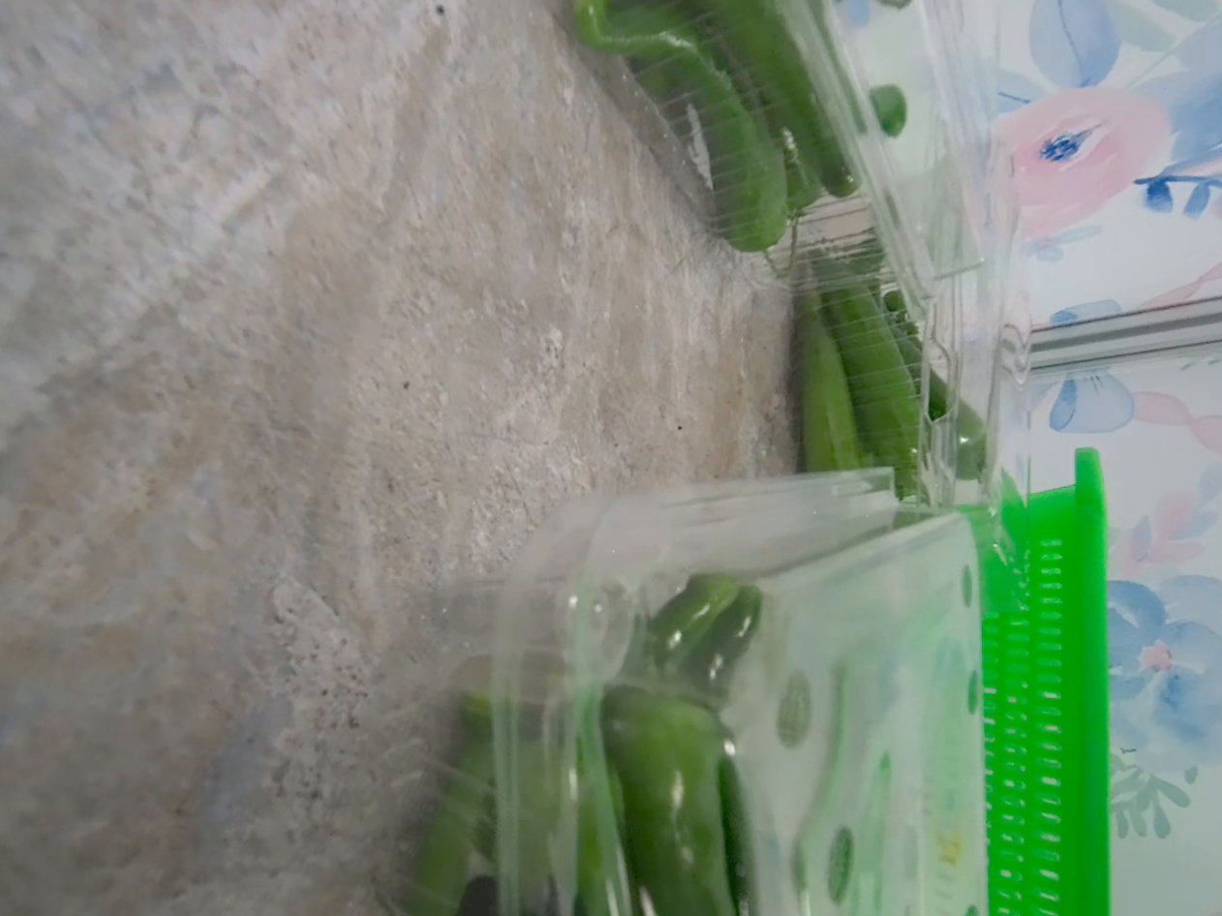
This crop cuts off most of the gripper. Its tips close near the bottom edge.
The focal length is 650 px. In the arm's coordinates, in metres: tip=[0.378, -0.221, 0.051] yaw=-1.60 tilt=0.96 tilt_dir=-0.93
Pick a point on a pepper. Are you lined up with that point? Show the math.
Pepper: at (647, 35)
Spot straight below the gripper: (375, 836)
Gap right in the image ≈ 0.063 m
Gap up in the image ≈ 0.172 m
Image right, in the arm's axes = (cos(yaw), sin(yaw)) = (cos(-1.60), sin(-1.60)) = (-0.029, -1.000)
Image up, in the arm's axes = (-sin(yaw), cos(yaw)) = (1.000, -0.029)
Move = gap right × image right + gap up × image up = 0.063 × (-0.029, -1.000) + 0.172 × (1.000, -0.029) = (0.170, -0.068) m
Goal = tip + move = (0.378, -0.221) + (0.170, -0.068) = (0.548, -0.289) m
Distance to move = √(0.170² + (-0.068)²) = 0.183 m
Lined up (within 0.02 m)? 0.183 ≥ 0.02, so no
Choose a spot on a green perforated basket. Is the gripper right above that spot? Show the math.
Green perforated basket: at (1048, 640)
Spot straight below the gripper: (375, 836)
Gap right in the image ≈ 0.320 m
Gap up in the image ≈ 0.017 m
Image right, in the arm's axes = (cos(yaw), sin(yaw)) = (cos(-1.60), sin(-1.60)) = (-0.029, -1.000)
Image up, in the arm's axes = (-sin(yaw), cos(yaw)) = (1.000, -0.029)
Move = gap right × image right + gap up × image up = 0.320 × (-0.029, -1.000) + 0.017 × (1.000, -0.029) = (0.008, -0.320) m
Goal = tip + move = (0.378, -0.221) + (0.008, -0.320) = (0.386, -0.541) m
Distance to move = √(0.008² + (-0.320)²) = 0.320 m
Lined up (within 0.02 m)? 0.320 ≥ 0.02, so no
